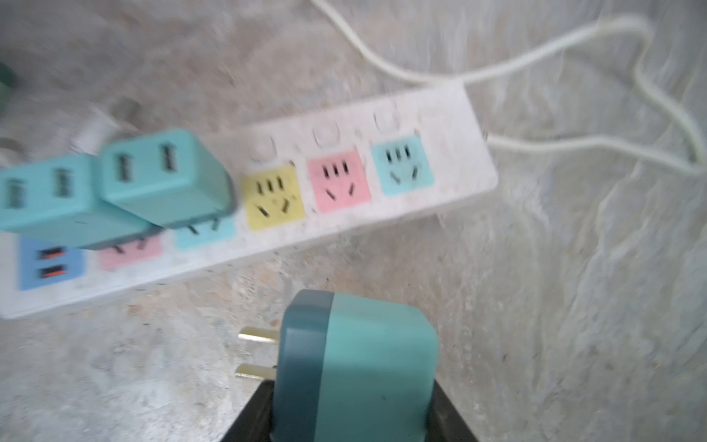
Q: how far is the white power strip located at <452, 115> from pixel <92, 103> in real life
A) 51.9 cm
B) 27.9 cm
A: B
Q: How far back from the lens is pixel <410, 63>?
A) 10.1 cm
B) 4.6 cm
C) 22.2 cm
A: C
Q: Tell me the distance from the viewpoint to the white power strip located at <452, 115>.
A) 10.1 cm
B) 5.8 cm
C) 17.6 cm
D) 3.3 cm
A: C
